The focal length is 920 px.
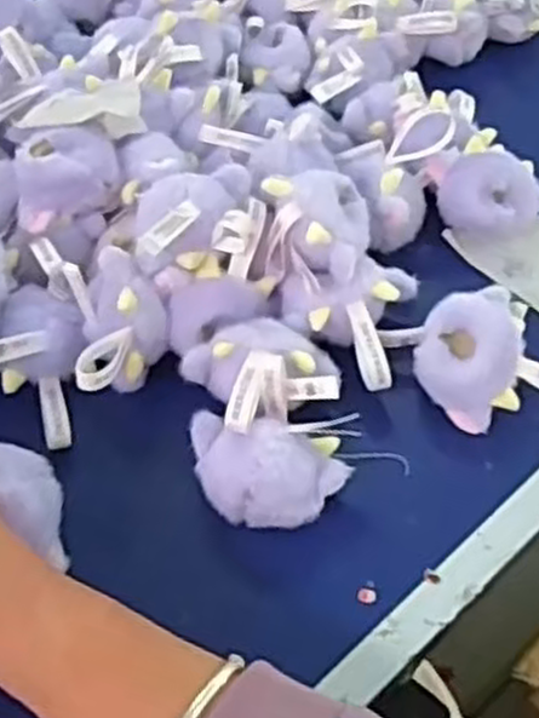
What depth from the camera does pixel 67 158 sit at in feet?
1.60

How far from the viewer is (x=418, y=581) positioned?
0.43 meters

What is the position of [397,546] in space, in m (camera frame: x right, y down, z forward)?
(0.059, 0.085, 0.441)

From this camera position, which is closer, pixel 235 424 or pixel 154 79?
pixel 235 424

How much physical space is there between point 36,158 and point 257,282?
137 mm

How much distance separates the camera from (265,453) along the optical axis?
1.412 feet

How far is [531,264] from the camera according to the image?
0.53m

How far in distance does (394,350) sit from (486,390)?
0.05m

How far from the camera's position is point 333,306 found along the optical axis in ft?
1.56

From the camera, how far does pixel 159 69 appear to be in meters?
0.54

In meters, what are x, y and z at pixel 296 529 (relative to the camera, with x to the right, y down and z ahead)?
(0.012, 0.079, 0.448)

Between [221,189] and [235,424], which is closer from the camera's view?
[235,424]

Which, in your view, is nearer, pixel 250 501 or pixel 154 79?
pixel 250 501

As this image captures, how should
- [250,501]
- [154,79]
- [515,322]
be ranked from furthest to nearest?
1. [154,79]
2. [515,322]
3. [250,501]

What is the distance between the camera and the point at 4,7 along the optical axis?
59.6cm

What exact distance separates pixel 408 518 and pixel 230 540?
0.09 m

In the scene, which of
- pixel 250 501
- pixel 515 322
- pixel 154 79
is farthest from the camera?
pixel 154 79

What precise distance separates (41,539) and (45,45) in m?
0.35

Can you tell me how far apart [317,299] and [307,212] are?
0.04 meters

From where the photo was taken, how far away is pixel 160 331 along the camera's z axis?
0.48m

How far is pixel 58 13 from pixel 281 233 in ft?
1.00

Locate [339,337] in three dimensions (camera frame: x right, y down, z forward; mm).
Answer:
(36, -12, 479)

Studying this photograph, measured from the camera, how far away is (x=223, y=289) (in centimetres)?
48.1
